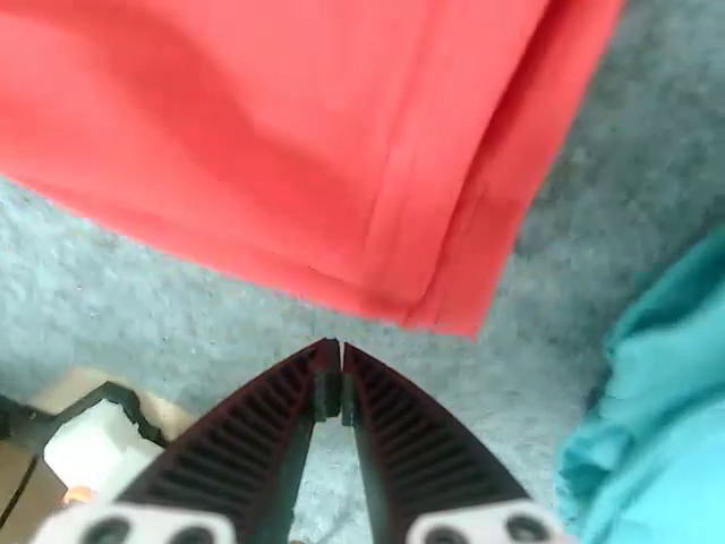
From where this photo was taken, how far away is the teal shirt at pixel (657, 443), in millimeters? That's 138 mm.
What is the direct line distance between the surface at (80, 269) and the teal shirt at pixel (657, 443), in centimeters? Approximately 20.3 cm.
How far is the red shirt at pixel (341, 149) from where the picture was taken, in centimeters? About 14.0 cm from the camera.
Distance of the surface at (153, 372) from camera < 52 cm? yes
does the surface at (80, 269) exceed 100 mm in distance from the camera yes
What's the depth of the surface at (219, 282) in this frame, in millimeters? The depth is 186 mm.
